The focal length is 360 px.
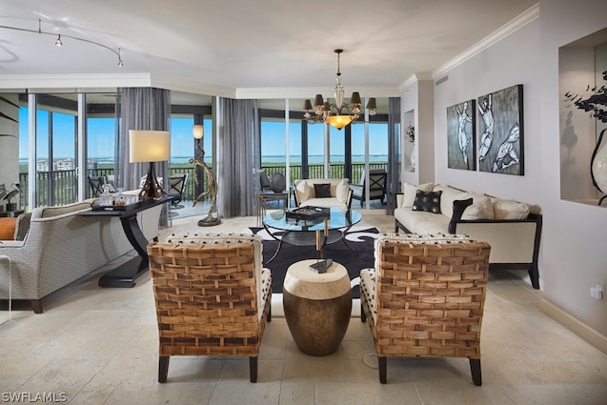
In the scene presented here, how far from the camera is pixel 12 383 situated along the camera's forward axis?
206 centimetres

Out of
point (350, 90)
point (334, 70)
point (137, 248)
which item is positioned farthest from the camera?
point (350, 90)

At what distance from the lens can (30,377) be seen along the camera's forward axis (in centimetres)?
211

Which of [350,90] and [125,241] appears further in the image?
[350,90]

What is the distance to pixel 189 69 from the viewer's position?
19.1ft

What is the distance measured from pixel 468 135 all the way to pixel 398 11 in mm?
2173

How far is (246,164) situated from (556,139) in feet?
19.4

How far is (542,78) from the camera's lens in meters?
2.87

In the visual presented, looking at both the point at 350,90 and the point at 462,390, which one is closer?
the point at 462,390

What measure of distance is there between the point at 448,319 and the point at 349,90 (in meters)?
6.35

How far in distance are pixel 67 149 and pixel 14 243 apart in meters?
4.45

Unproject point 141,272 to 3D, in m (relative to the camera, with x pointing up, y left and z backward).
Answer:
(-0.75, 1.76, -3.91)

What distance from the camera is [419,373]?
214 cm

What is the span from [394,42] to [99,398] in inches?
178

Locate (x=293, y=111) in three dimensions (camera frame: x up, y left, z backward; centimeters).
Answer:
(205, 24, -816)

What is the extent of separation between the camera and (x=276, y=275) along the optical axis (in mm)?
3877

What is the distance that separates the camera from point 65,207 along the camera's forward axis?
328 centimetres

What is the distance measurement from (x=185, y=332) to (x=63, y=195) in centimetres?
634

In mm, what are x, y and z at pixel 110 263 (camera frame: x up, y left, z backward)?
(-740, 2348, -4378)

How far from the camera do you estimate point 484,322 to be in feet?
9.13

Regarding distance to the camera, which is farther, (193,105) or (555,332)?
(193,105)

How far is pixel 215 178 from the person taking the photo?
24.5 feet

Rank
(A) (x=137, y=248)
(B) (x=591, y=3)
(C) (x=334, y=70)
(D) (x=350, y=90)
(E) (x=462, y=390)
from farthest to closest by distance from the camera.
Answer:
(D) (x=350, y=90), (C) (x=334, y=70), (A) (x=137, y=248), (B) (x=591, y=3), (E) (x=462, y=390)
